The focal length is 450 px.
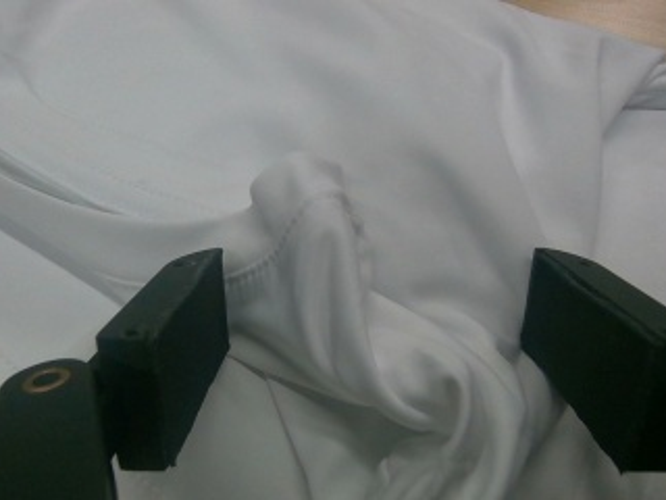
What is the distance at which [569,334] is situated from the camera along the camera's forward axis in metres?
0.08

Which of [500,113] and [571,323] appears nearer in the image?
[571,323]

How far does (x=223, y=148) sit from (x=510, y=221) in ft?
0.27

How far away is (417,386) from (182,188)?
7.6 centimetres

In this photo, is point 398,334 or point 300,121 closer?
point 398,334

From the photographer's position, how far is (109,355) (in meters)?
0.06

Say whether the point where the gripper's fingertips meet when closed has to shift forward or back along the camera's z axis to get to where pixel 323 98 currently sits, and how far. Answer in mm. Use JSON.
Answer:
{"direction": "forward", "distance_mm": 25}

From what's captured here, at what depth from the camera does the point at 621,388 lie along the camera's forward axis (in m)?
0.07

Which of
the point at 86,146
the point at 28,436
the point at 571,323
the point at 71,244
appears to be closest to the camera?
the point at 28,436

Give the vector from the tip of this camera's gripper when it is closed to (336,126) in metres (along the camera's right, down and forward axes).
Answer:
(-0.009, -0.042, 0.017)

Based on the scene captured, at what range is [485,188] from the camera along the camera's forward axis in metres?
0.10

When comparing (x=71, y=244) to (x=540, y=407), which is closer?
(x=540, y=407)

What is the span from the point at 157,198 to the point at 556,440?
0.339ft

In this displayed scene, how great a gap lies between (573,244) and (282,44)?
0.12 meters

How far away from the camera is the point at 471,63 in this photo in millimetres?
140

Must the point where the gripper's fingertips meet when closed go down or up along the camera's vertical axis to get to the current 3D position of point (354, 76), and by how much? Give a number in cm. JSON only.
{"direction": "up", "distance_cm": 6.0}

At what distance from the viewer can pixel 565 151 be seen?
0.11 meters

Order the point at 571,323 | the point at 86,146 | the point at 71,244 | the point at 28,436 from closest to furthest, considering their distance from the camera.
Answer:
the point at 28,436
the point at 571,323
the point at 71,244
the point at 86,146

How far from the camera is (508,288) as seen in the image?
0.320 feet

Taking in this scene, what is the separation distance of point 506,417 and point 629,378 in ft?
0.08

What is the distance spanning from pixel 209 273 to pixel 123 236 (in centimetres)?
3.6

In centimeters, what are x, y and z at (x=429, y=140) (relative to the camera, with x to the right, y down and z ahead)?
(2.5, -2.8, 11.5)

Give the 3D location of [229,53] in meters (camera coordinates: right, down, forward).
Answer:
(-0.036, -0.070, 0.160)

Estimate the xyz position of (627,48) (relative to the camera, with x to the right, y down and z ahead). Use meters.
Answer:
(0.088, -0.060, 0.133)

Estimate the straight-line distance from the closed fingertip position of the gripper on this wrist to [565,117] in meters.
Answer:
0.07

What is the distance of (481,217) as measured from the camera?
4.03 inches

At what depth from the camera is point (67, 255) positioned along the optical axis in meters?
0.11
